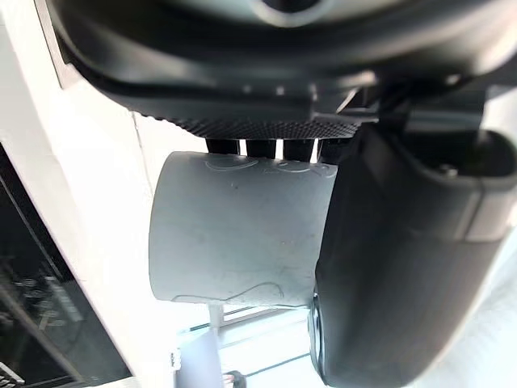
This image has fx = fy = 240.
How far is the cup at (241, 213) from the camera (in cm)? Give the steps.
Real size ≈ 5.5 cm
Opposite edges: (233, 304), (246, 158)
Size in the image = √((246 - 233)² + (304 - 158)²) = 147 px
Depth = focal length · real size / size in the image = 240 · 5.5 / 147 = 9.0 cm
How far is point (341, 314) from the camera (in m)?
0.061
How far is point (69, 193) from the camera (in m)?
0.270
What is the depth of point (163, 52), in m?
0.043
